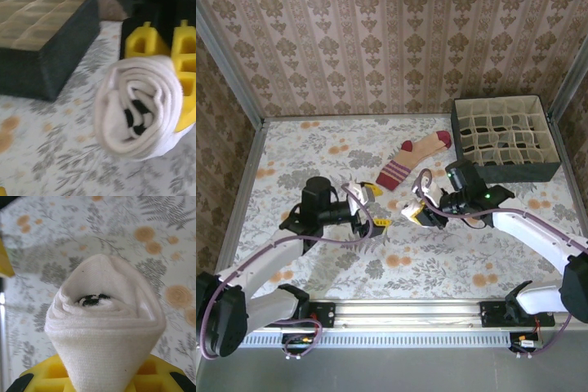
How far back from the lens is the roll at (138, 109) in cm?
around 12.9 centimeters
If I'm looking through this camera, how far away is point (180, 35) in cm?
around 13.8 centimeters
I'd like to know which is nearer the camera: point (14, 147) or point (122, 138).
point (122, 138)
